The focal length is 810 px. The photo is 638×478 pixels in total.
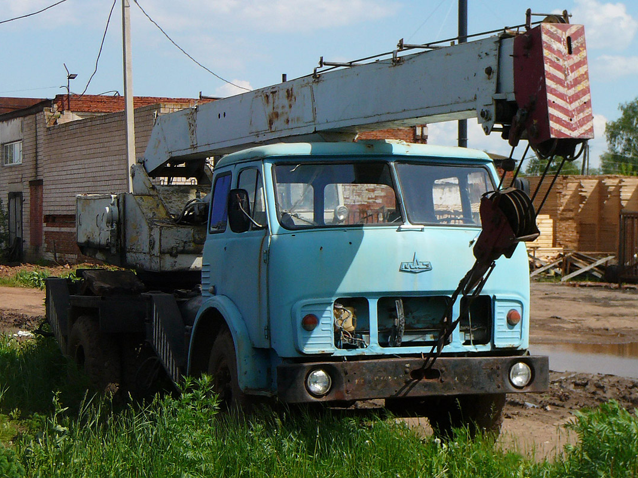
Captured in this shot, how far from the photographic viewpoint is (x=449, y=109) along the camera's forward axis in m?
5.54

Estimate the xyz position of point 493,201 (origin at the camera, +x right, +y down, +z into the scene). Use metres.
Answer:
(1.09, -0.23, 5.09)

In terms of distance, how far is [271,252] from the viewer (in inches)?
217

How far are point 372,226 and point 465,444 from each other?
5.15 feet

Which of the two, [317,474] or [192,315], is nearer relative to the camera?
[317,474]

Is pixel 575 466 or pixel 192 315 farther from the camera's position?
pixel 192 315

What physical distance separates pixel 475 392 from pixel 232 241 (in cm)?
212

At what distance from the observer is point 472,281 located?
529cm

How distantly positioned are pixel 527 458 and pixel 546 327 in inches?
367

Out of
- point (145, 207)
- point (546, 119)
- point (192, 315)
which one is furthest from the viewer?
point (145, 207)

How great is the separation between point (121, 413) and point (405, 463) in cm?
268

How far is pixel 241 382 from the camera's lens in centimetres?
552

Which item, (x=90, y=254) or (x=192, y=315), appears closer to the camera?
(x=192, y=315)

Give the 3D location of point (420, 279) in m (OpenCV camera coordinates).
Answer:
(0.69, 0.28, 5.50)

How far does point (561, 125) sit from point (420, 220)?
1.39 m

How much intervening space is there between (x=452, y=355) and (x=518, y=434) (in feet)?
5.65

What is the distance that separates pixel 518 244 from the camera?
5.56 metres

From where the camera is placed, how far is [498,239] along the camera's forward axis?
507 centimetres

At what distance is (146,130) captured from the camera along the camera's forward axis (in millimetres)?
22339

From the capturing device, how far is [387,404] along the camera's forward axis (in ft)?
19.8

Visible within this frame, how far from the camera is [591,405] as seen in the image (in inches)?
317

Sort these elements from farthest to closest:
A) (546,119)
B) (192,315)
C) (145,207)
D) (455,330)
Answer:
1. (145,207)
2. (192,315)
3. (455,330)
4. (546,119)

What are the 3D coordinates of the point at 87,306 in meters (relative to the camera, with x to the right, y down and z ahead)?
(-2.37, 0.70, 8.34)
